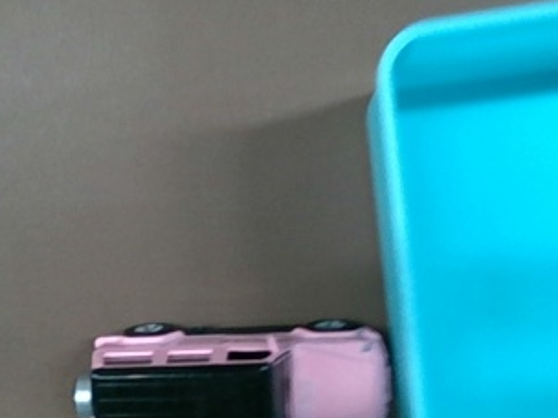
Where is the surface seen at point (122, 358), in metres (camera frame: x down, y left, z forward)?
(0.060, 0.063, 0.277)

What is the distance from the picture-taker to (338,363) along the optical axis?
0.291 metres

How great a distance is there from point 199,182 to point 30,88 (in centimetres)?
8.6

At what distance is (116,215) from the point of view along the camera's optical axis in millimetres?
316

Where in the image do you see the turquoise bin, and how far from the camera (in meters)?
(401, 277), 0.231 meters

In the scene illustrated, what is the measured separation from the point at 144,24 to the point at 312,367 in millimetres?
164

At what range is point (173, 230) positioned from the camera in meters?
0.317

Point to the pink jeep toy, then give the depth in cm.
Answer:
(237,395), 26.6 cm

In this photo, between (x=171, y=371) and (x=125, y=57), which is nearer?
(x=171, y=371)

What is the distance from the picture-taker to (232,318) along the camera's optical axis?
32.1 centimetres

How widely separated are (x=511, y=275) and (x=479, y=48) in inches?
4.64

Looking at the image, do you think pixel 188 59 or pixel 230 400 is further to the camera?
pixel 188 59

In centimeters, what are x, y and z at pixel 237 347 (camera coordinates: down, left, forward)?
(5.7, 1.7, 28.9)

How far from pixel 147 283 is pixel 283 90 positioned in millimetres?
105

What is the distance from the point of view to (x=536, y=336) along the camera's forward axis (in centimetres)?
32.5

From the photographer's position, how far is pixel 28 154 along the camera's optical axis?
0.313m

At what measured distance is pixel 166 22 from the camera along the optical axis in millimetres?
311

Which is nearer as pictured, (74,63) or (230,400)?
(230,400)

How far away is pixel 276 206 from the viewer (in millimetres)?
318
